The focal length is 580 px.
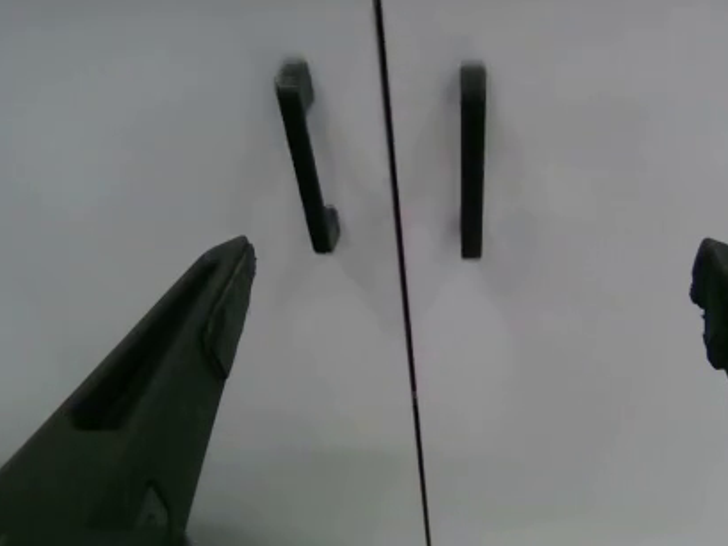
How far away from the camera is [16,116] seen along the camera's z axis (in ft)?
0.964

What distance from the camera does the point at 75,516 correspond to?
2.63 inches

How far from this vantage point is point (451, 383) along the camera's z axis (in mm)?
391

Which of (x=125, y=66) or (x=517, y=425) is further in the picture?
(x=517, y=425)

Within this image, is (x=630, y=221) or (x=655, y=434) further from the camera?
(x=655, y=434)

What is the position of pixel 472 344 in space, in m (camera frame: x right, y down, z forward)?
(0.069, 0.045, 0.363)

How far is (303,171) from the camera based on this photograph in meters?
0.267

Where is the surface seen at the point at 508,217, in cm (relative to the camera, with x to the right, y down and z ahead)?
(7.5, -2.9, 29.5)

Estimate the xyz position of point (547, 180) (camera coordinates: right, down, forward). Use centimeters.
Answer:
(9.0, -4.5, 27.7)

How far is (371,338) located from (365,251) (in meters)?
0.072

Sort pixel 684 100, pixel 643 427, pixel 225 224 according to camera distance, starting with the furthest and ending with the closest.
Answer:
1. pixel 643 427
2. pixel 225 224
3. pixel 684 100

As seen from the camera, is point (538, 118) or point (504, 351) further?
point (504, 351)

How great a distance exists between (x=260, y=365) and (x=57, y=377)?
160mm

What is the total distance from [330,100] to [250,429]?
11.47 inches

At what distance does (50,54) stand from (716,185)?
30.9 centimetres

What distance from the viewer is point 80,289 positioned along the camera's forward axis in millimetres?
377

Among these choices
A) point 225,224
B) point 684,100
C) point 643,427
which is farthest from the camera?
point 643,427

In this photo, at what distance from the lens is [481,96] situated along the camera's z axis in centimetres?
23.3

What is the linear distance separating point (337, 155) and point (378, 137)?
22 mm

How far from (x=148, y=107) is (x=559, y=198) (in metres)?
0.199

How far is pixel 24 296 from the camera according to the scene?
1.279 feet

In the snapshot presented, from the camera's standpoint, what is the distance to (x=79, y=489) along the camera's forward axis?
0.070 m

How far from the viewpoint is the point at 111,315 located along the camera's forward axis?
391 millimetres
